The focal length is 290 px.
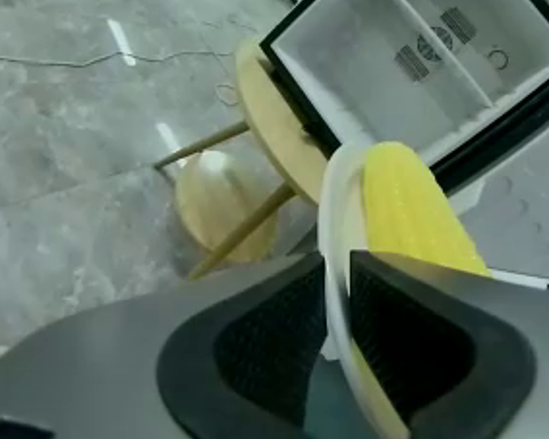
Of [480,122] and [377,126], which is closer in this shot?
[480,122]

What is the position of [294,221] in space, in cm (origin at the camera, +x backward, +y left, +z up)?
(-153.9, -10.2, -1.2)

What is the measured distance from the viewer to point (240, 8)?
2.25 metres

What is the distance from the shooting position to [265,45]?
519mm

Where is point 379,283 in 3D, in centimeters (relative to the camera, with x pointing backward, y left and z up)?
(-9.8, -3.4, -2.3)

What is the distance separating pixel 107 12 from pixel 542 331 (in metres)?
1.75

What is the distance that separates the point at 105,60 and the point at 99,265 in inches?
33.64

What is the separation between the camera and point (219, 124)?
1477mm

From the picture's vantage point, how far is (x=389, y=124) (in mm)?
641

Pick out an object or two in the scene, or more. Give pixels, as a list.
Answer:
- corn [408, 207]

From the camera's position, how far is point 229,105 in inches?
62.84

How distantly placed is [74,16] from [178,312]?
1564 mm

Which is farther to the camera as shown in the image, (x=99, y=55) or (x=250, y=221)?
(x=99, y=55)

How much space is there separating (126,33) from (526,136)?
5.414 feet

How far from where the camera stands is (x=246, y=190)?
1.01m

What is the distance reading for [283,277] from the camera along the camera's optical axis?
3.98 inches

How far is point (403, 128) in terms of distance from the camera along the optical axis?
0.63 m
